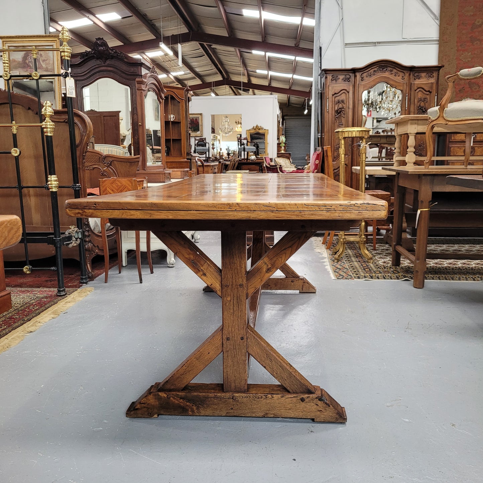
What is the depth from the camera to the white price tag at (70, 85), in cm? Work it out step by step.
Edge pixels: (69, 76), (71, 97)
Actual size across the line of sight: about 15.1 cm
Size in pixels = sqrt((71 - 69)^2 + (97 - 76)^2) = 21 px
Focal length: about 420 px
Distance from the camera = focal length * actual size / size in pixels = 420 * 15.1 / 21 = 302.0 cm
